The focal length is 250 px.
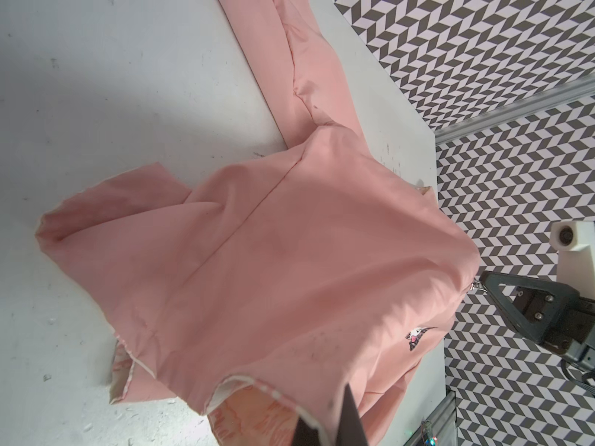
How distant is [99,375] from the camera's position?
0.571 feet

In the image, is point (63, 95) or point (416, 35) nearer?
point (63, 95)

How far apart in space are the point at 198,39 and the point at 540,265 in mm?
825

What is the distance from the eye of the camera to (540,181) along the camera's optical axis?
0.594 metres

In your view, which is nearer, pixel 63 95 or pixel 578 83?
pixel 63 95

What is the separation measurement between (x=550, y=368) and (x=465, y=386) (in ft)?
0.720

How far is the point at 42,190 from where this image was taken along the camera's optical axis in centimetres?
17.3

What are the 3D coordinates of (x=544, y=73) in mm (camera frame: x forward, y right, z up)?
(545, 569, 325)

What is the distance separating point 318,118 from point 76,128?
9.14 inches

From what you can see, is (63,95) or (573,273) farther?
(573,273)

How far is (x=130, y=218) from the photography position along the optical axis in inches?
7.50

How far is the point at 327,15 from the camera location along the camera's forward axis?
1.485 ft

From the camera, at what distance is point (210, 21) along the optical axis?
0.288 meters

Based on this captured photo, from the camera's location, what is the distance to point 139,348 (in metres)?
0.167

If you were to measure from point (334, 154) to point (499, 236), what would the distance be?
0.655 metres

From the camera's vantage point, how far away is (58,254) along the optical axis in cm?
16.3

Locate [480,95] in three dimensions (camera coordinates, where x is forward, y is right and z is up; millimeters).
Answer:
(621, 472, 306)

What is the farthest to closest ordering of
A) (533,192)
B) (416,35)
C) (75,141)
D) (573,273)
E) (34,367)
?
(533,192)
(416,35)
(573,273)
(75,141)
(34,367)

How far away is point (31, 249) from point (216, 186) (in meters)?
0.121

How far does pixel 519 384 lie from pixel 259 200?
0.821 m

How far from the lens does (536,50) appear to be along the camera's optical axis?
0.500 meters

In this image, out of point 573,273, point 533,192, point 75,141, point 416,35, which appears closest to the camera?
point 75,141

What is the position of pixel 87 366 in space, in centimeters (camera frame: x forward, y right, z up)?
(17.1, -13.7, -8.9)
